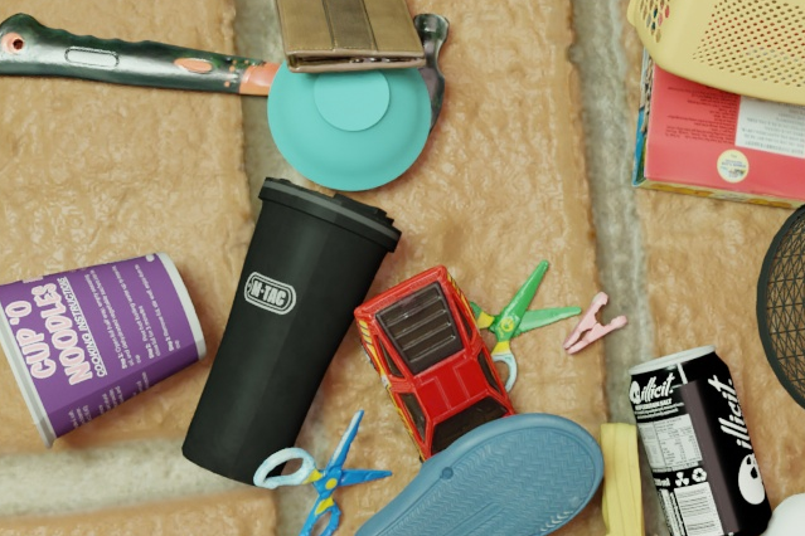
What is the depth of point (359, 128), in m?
0.82
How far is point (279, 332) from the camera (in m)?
0.78
